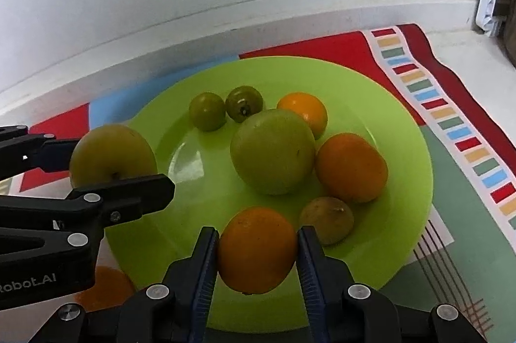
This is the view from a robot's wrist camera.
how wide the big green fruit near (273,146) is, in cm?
4.8 centimetres

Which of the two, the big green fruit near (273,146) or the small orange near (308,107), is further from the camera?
The small orange

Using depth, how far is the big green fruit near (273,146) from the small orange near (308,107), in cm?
5.1 centimetres

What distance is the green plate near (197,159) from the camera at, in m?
0.214 metres

